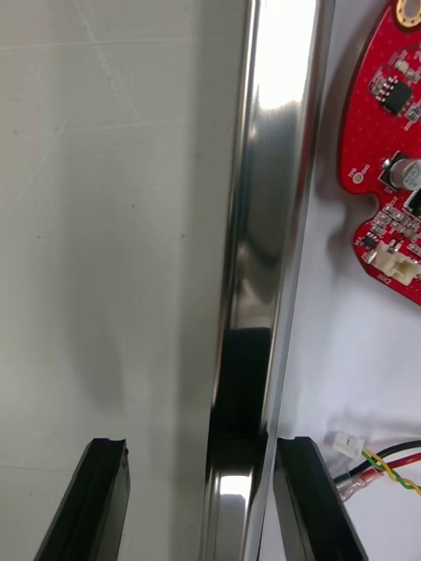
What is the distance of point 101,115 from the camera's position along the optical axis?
0.084 metres

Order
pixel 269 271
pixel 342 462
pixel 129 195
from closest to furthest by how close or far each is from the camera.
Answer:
pixel 269 271, pixel 129 195, pixel 342 462

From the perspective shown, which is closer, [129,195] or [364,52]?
[364,52]

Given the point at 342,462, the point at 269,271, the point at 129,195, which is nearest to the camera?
the point at 269,271

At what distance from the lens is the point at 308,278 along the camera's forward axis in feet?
0.307

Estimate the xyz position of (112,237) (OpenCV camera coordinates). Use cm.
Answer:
(-2.5, -1.2, 9.4)

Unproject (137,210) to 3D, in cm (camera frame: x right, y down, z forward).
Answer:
(-1.7, -1.8, 9.2)

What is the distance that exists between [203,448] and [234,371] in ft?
0.196

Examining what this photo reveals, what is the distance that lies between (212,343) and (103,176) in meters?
0.056

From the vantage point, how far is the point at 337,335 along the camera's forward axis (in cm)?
9.9

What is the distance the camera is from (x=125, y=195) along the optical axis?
0.297ft

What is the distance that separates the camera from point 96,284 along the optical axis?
0.099m

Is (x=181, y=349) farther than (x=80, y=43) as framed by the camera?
Yes

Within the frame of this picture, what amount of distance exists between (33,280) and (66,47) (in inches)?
2.37

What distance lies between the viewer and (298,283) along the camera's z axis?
0.094 m

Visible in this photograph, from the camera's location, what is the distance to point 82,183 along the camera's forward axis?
0.090 m

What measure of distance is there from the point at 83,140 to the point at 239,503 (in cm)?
9.8

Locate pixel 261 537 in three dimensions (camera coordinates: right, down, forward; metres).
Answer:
(0.021, 0.094, 0.125)

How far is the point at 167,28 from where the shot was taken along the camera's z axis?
78 mm

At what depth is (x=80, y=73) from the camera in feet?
0.268

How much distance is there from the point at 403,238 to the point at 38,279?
97 mm

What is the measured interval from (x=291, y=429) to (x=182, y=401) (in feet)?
0.118

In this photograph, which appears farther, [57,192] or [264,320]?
[57,192]
